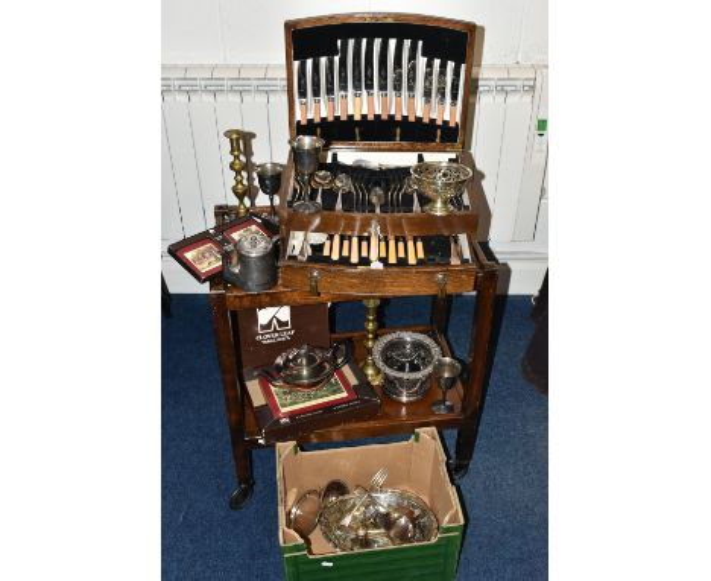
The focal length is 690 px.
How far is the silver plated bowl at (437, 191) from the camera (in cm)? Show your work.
Edges: (409, 178), (471, 178)
Actual size ≈ 17.3 cm
Size in pixels = 471 - 409 = 62 px
Depth = focal length · actual size / size in pixels = 690 · 17.3 / 62 = 192.5 cm
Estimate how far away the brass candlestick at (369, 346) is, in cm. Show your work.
Edges: (371, 297), (372, 385)
Actual size ≈ 30.7 cm
Size in pixels = √((372 - 371)² + (385 - 297)²) = 88 px
Depth = focal length · actual size / size in pixels = 690 · 30.7 / 88 = 240.7 cm
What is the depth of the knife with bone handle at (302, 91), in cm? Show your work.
Edges: (302, 60), (303, 123)
Actual size ≈ 19.2 cm
Size in pixels = √((303 - 302)² + (123 - 60)²) = 63 px
Depth = focal length · actual size / size in pixels = 690 · 19.2 / 63 = 210.3 cm
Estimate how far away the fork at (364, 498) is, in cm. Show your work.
Edges: (386, 470), (344, 526)
Actual size ≈ 22.6 cm
Size in pixels = √((386 - 344)² + (526 - 470)²) = 70 px
Depth = focal length · actual size / size in pixels = 690 · 22.6 / 70 = 222.8 cm
